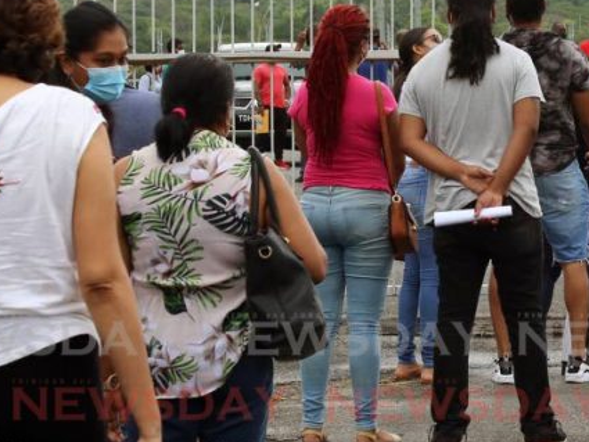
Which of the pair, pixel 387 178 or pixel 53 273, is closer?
pixel 53 273

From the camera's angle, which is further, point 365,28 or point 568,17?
point 568,17

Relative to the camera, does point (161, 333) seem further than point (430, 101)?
No

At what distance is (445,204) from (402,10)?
3.78 m

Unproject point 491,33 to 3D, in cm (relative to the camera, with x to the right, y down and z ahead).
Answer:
(77, -74, 774)

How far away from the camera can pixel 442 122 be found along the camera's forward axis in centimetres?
784

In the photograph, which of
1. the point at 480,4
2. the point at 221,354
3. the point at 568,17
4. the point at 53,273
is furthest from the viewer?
the point at 568,17

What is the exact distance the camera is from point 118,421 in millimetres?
4996

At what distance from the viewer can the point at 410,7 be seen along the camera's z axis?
11367 millimetres

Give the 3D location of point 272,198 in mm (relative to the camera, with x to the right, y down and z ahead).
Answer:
(-57, -58, 5136)

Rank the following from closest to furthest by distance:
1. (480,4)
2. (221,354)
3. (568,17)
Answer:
(221,354) < (480,4) < (568,17)

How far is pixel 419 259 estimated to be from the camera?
960cm

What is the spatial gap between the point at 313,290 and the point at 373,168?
9.61 feet

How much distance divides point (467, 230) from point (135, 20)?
15.3ft

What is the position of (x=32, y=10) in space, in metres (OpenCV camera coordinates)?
(-0.53, -0.42, 4.01)

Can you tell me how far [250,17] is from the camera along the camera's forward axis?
11645 mm

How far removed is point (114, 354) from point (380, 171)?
164 inches

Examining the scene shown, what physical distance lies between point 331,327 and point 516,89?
1.38 metres

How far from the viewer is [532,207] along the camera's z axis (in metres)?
7.79

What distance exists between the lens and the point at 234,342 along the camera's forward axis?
5.10 m

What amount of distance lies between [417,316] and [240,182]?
4.83 metres

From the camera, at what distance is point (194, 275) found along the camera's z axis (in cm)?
512

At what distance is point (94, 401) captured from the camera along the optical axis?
3.99 m
